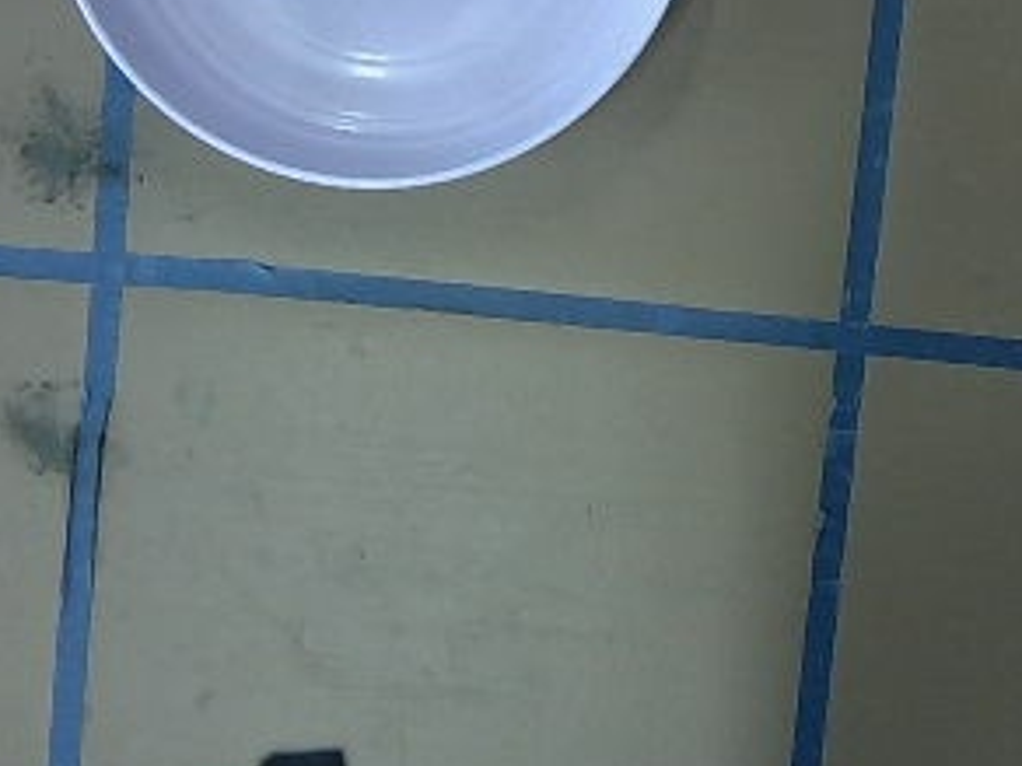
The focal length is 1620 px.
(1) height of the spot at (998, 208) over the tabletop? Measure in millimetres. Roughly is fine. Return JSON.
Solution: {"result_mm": 0}
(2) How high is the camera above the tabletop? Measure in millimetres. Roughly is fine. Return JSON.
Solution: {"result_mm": 521}
